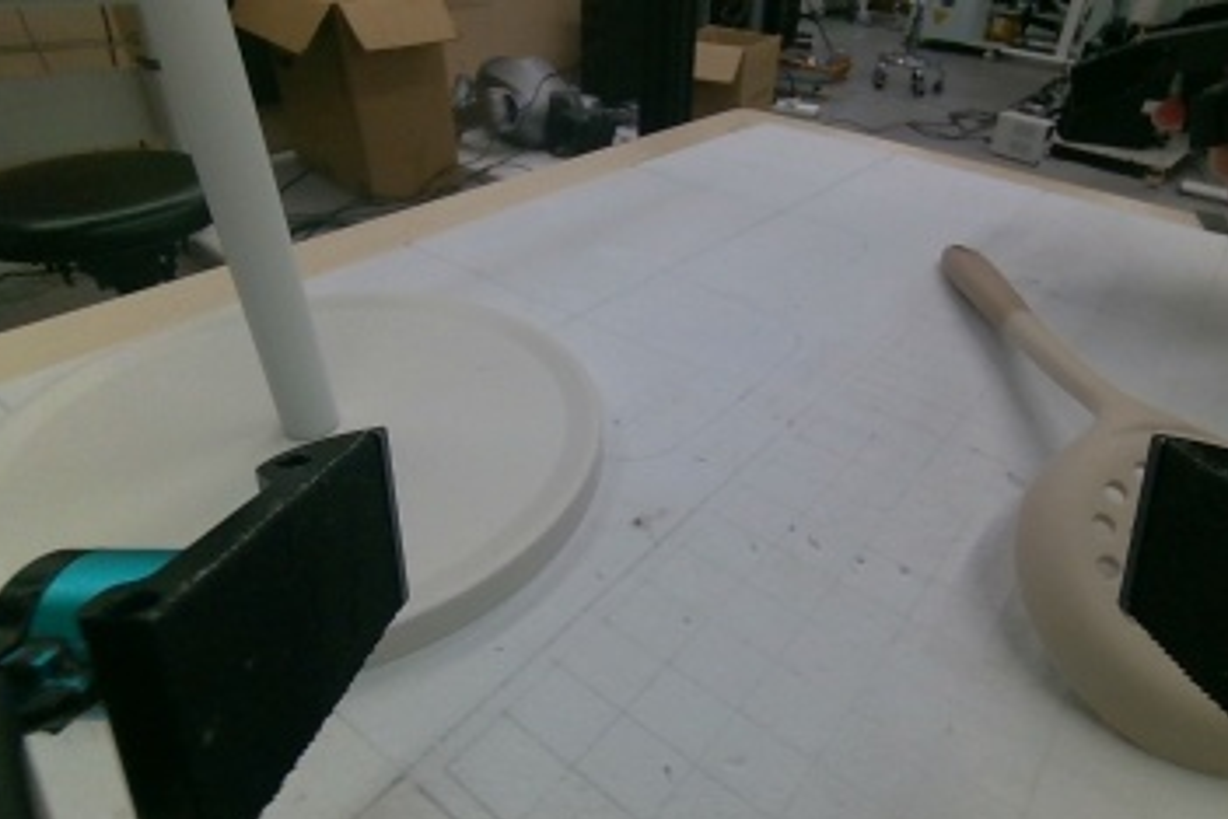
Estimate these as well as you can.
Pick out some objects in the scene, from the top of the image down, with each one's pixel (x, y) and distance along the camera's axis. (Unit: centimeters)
1. cardboard box: [732, 68]; 253.2 cm
2. cardboard box: [365, 92]; 196.8 cm

